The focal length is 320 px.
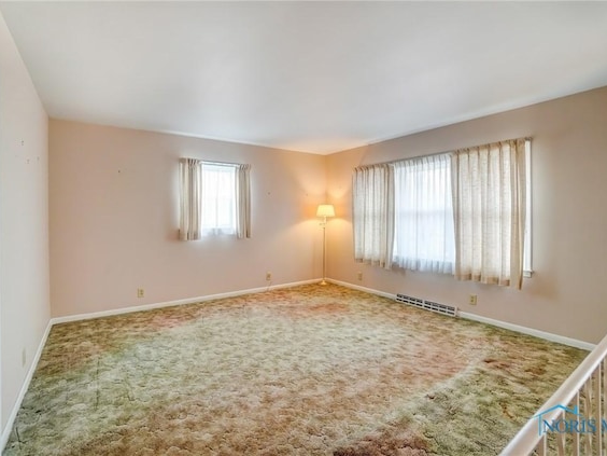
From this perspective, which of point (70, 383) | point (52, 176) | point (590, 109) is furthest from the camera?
point (52, 176)

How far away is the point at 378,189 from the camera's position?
199 inches

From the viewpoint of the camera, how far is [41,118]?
3369mm

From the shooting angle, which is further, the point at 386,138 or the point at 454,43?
the point at 386,138

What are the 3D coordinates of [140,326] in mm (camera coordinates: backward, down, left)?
(-3787, 1146, 1905)

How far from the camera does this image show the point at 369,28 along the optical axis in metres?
2.07

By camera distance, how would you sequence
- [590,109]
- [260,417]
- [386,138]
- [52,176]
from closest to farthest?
[260,417], [590,109], [52,176], [386,138]

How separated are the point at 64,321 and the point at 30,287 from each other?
4.86 feet

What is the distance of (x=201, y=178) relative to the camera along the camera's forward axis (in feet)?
15.7

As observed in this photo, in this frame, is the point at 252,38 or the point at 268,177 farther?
the point at 268,177

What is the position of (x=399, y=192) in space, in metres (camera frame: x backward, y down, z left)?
(-4.78, -0.53, -1.44)

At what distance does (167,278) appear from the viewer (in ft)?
15.2

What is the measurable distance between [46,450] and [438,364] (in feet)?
9.09

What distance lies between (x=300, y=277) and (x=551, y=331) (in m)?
3.74

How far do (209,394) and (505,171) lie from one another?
368cm

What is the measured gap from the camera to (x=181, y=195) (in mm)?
4635

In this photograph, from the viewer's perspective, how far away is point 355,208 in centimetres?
548

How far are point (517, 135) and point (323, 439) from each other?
3620mm

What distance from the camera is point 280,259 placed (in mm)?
5686

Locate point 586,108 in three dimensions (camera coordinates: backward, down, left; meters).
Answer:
(-3.07, -1.16, -2.73)

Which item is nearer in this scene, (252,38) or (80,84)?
(252,38)

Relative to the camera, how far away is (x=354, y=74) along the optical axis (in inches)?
108

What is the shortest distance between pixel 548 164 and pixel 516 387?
7.51 feet
